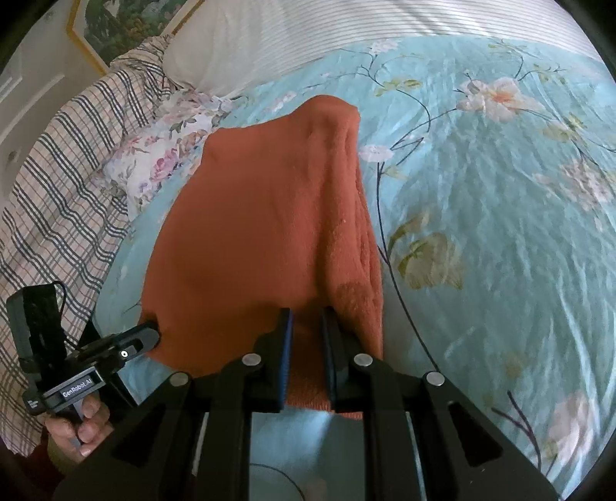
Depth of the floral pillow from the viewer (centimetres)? 50.7
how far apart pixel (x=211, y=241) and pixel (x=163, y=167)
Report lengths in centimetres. 51.4
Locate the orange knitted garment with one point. (x=261, y=215)
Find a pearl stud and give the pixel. Not in this picture
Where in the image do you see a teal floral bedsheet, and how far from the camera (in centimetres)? (x=500, y=231), 9.3 cm
